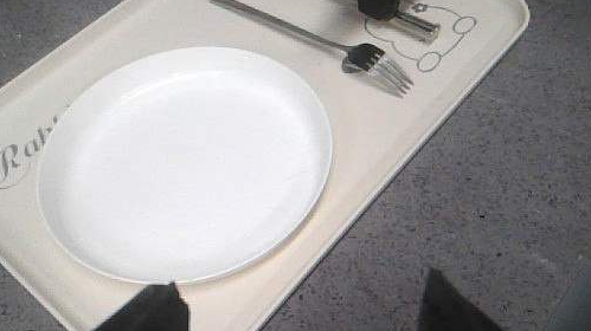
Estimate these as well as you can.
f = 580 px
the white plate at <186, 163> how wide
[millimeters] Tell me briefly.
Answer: The breadth of the white plate at <186, 163> is about 182 millimeters.
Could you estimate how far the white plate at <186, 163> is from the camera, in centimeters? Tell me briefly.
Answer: The white plate at <186, 163> lies at roughly 37.9 centimeters from the camera.
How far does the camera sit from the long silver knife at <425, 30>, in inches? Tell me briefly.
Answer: The long silver knife at <425, 30> is at a depth of 17.0 inches.
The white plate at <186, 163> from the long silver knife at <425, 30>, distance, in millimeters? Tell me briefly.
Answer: Straight-line distance, the white plate at <186, 163> to the long silver knife at <425, 30>: 202 millimeters.
